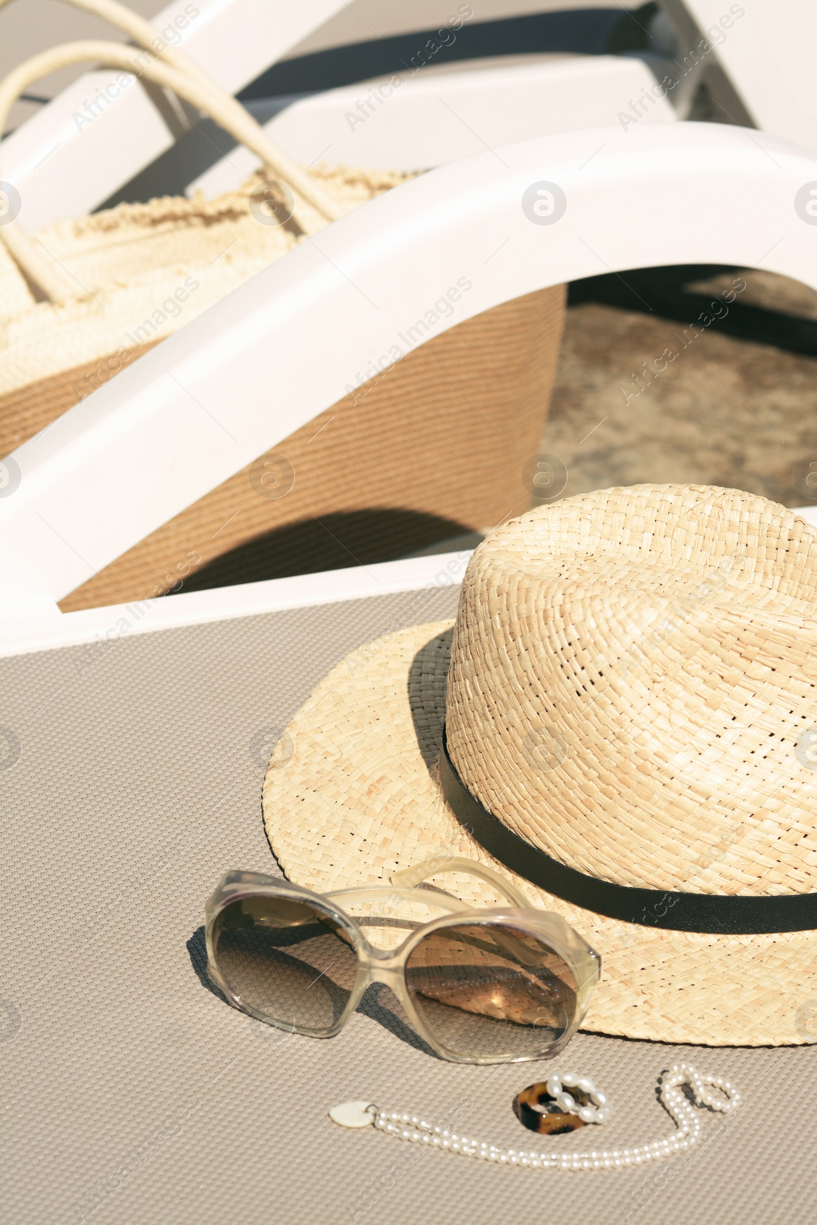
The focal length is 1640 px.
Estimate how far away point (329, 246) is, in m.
0.831
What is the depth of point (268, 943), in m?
0.602
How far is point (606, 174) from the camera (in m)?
0.839
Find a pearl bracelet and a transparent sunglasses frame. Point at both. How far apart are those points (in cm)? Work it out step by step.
Pearl bracelet: at (554, 1159), depth ≈ 56.5 cm
Transparent sunglasses frame: at (401, 954), depth ≈ 58.7 cm
Offset across the image ≈ 8.5 cm
Depth offset = 58.7 - 56.5 = 2.2 cm
Distance = √(offset across the image² + depth offset²) = √(8.5² + 2.2²) = 8.8 cm
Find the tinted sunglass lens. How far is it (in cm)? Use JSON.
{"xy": [490, 990], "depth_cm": 59.8}
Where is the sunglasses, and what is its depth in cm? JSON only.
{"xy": [426, 969], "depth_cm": 59.2}
